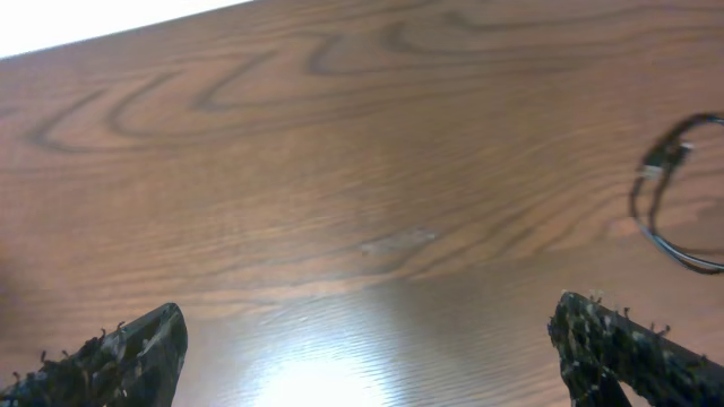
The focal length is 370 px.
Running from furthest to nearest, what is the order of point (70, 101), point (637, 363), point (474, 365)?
point (70, 101) → point (474, 365) → point (637, 363)

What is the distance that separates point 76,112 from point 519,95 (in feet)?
1.670

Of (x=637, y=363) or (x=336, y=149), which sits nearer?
(x=637, y=363)

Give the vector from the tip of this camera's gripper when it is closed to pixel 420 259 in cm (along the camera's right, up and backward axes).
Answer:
(6.8, -2.9, -30.9)

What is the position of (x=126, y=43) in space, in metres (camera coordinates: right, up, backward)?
(-0.271, 0.185, -0.424)

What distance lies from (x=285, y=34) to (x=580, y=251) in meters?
0.410

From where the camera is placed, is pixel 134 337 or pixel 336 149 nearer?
pixel 134 337

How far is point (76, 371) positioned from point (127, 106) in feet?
1.458

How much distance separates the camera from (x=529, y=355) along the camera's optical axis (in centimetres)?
39.5

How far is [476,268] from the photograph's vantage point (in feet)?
1.317

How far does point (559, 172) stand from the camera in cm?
40.4

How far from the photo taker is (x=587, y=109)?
407 mm

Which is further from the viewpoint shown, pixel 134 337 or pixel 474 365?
pixel 474 365

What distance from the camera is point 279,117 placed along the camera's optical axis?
1.364 ft

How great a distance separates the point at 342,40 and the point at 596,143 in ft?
1.009

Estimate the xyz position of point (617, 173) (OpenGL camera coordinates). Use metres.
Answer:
(0.286, 0.031, -0.402)

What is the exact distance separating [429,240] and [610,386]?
32.6cm

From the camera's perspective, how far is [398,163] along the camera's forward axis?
410mm

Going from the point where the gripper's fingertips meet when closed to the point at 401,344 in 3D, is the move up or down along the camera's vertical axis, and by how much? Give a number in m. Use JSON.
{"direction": "down", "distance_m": 0.121}

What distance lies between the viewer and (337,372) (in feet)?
1.313

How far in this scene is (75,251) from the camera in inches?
16.32

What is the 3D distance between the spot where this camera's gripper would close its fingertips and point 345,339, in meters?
0.329

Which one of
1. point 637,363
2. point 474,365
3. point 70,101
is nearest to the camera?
point 637,363

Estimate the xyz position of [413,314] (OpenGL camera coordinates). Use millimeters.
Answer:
(60, -124, -401)

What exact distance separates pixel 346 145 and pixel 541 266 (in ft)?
0.826

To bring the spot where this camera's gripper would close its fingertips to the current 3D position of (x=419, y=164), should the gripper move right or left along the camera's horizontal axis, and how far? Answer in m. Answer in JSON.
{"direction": "right", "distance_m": 0.067}

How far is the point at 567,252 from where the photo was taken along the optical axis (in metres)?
0.400
